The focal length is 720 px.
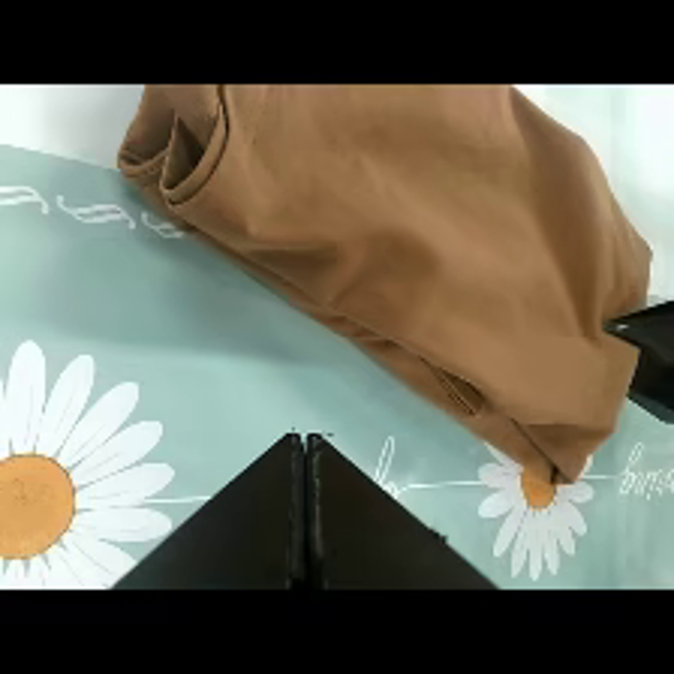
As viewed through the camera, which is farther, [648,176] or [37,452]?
[648,176]

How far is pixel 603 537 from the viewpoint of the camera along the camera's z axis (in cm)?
49.3

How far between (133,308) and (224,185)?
62mm

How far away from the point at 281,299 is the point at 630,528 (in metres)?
0.335

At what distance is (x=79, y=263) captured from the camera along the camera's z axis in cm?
28.0

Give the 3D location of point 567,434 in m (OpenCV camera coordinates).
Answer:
(0.153, 0.052, 0.438)

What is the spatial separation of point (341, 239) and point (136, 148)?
0.095 meters

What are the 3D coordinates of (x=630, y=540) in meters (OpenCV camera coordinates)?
(0.225, 0.136, 0.514)

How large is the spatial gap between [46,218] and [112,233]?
26 millimetres

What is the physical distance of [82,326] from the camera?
280 mm

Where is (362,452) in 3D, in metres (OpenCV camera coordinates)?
(0.024, 0.052, 0.364)

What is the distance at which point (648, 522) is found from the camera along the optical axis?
53.0 cm

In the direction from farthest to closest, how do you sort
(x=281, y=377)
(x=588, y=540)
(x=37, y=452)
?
(x=588, y=540) > (x=281, y=377) > (x=37, y=452)

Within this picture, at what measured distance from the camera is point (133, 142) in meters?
0.288

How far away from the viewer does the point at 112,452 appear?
0.285m

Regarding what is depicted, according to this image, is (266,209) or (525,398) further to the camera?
(525,398)

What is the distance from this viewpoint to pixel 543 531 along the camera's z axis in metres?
0.452

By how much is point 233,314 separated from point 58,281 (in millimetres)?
78

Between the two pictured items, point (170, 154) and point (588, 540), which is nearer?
point (170, 154)

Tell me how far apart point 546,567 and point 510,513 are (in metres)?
0.051

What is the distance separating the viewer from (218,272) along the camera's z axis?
0.318 m

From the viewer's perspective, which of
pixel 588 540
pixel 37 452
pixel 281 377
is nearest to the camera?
pixel 37 452

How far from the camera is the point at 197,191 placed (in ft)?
0.914
